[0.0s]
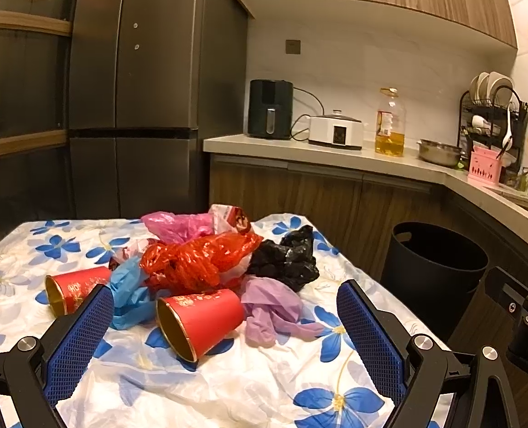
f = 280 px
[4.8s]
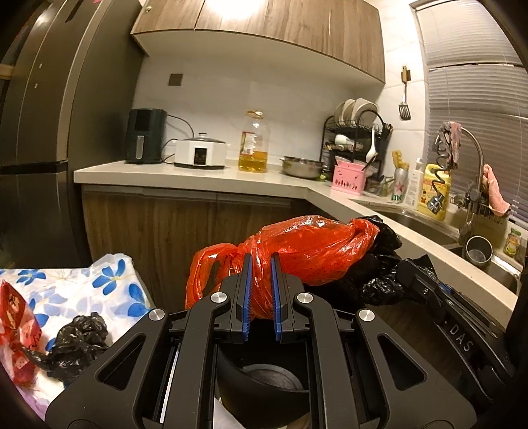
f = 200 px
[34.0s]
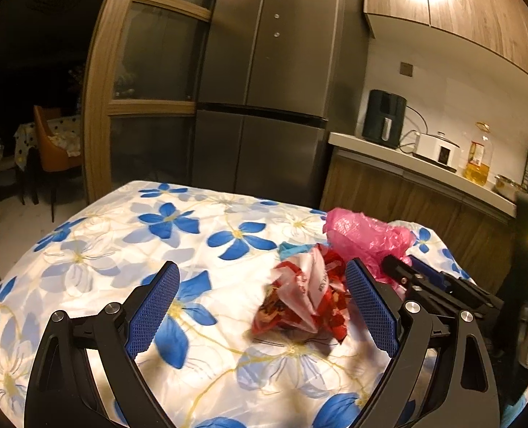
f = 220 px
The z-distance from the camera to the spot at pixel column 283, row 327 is 184 millimeters.
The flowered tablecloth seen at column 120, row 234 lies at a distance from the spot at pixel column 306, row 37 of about 885 millimeters.
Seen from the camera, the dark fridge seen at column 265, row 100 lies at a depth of 826 millimeters.
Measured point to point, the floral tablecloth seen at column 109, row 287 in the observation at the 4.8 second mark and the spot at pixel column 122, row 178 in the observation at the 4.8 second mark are 477 millimeters apart.
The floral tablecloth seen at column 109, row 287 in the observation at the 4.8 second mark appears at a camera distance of 290 millimeters.
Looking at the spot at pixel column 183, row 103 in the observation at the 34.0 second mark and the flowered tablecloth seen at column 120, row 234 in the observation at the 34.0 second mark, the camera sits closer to the flowered tablecloth seen at column 120, row 234 in the observation at the 34.0 second mark.
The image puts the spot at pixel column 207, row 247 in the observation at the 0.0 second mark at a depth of 322 millimeters.
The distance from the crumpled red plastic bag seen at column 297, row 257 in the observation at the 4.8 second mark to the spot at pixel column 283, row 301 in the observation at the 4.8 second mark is 52 millimeters.
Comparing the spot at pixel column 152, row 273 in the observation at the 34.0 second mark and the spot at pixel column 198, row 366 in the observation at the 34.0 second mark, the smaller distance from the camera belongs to the spot at pixel column 198, row 366 in the observation at the 34.0 second mark.
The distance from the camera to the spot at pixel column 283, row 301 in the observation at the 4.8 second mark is 78 millimeters.
